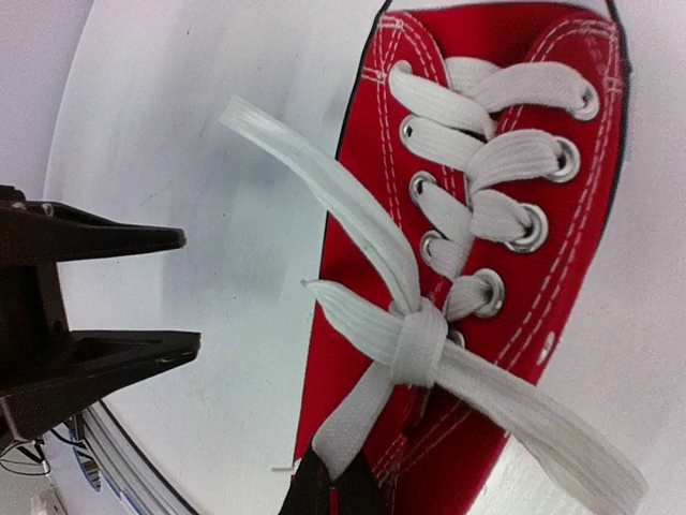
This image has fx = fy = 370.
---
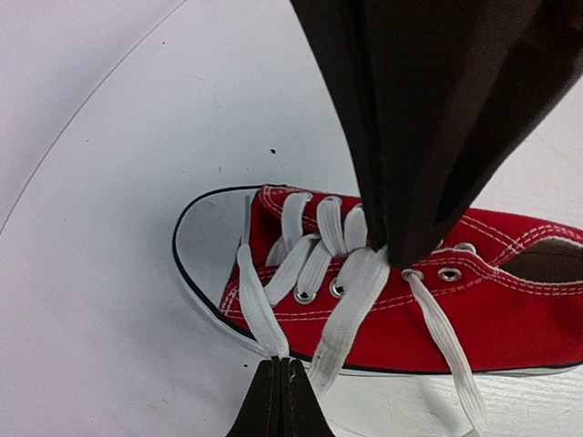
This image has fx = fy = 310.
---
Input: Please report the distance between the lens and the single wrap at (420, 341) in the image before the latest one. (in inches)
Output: About 2.7 inches from the camera.
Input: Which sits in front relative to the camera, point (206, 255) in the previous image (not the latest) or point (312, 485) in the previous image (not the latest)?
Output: The closer one is point (312, 485) in the previous image (not the latest).
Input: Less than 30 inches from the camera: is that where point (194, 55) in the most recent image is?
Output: Yes.
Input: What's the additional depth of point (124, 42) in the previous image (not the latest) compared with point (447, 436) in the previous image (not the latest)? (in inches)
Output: Roughly 8.0 inches.
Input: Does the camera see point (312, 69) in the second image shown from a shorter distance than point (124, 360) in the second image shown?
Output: No.
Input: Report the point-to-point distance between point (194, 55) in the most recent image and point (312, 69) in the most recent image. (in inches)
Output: They're about 7.3 inches apart.
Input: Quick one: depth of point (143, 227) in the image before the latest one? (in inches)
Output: Depth: 4.5 inches.
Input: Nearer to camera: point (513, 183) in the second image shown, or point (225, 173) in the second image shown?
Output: Point (513, 183) in the second image shown, it seems.
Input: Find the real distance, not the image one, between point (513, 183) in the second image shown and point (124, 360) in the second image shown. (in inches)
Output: 11.3 inches or so.
